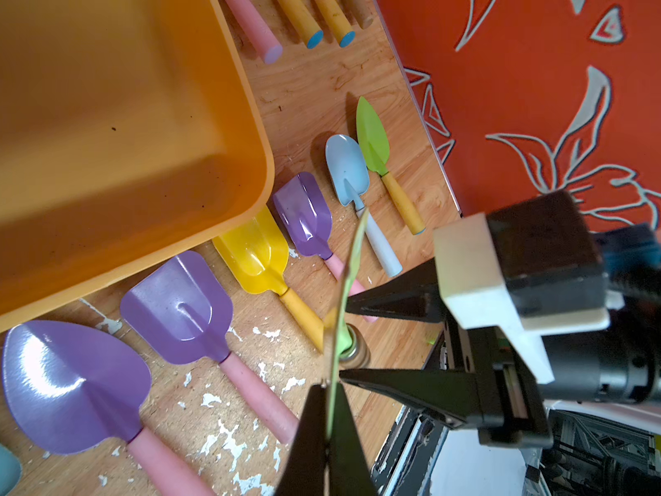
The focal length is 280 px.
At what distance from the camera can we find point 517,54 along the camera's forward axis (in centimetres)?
46.2

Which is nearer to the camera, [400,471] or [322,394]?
[322,394]

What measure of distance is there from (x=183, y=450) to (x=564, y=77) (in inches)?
27.06

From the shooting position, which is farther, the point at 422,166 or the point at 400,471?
the point at 422,166

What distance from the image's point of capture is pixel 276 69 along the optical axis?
1.108 ft

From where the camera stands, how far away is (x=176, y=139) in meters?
0.259

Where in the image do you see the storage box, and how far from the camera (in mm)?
[264,171], 245 mm

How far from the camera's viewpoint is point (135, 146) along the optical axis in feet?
0.778

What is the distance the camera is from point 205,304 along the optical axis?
0.826ft

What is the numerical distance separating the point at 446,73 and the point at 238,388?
2.005 feet

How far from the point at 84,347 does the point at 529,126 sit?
683 mm

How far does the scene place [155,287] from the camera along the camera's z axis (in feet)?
0.746

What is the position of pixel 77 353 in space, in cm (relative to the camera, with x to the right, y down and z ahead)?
(-18.5, 7.2, 20.0)

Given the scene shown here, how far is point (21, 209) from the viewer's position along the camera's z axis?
0.191m

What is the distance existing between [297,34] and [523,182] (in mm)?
500

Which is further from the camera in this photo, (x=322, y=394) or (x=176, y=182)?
(x=176, y=182)

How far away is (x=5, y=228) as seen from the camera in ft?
0.610

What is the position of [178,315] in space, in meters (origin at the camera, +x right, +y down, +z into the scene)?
(-0.131, 0.055, 0.239)
